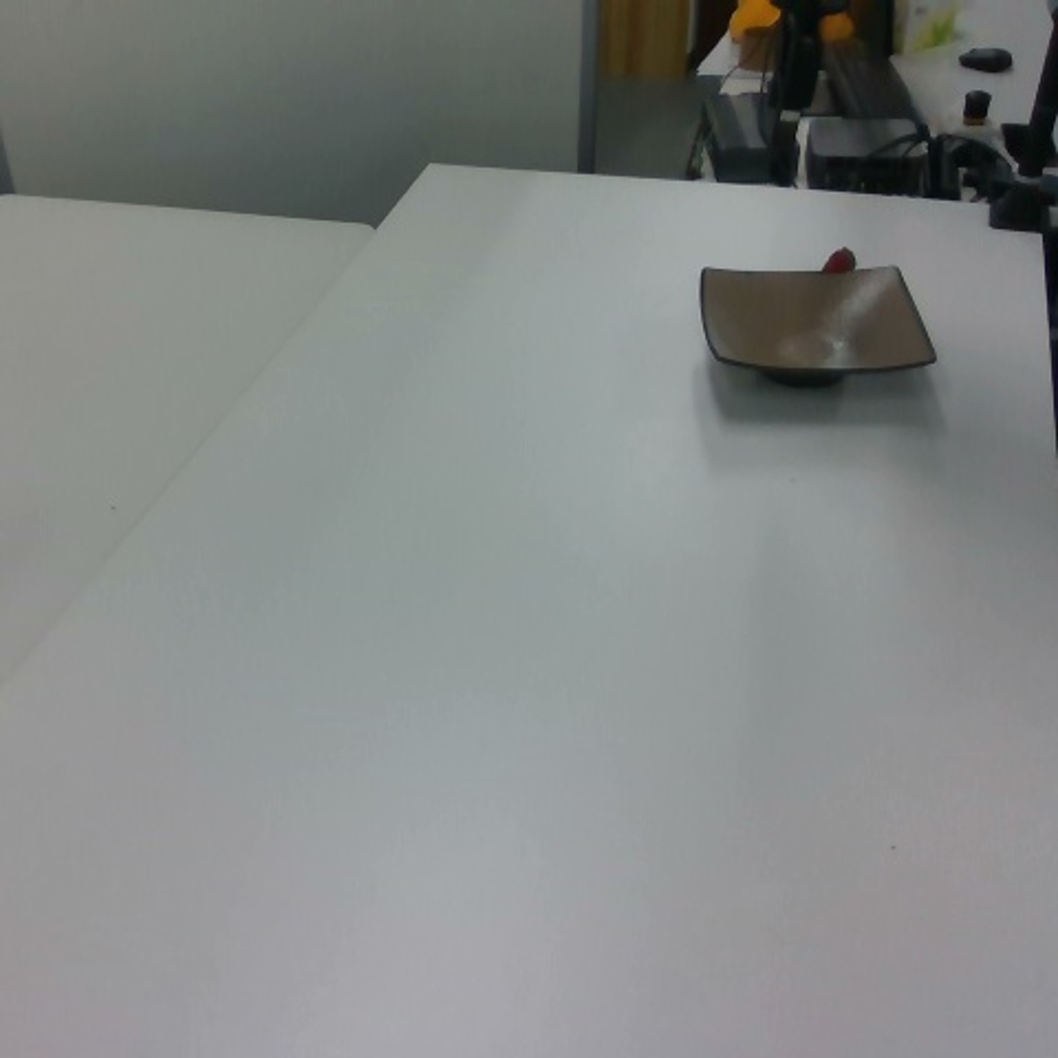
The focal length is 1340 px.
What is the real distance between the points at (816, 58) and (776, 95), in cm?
13.9
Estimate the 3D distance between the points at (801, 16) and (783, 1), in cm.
2.1
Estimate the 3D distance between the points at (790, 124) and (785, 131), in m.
0.007
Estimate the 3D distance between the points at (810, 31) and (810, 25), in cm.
0.6
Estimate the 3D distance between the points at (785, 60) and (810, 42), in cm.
4.3
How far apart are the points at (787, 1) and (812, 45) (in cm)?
4.9
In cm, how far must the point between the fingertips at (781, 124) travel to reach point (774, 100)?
4.4
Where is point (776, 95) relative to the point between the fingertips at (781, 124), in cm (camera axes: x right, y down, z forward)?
0.4, -3.6, 2.7
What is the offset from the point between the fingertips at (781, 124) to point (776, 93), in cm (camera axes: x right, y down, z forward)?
0.4, -3.8, 2.5
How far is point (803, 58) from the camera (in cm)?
119.7
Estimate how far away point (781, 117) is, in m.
1.254
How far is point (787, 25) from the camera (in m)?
1.260
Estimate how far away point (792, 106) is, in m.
1.222
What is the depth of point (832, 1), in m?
1.195
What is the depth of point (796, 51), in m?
1.195
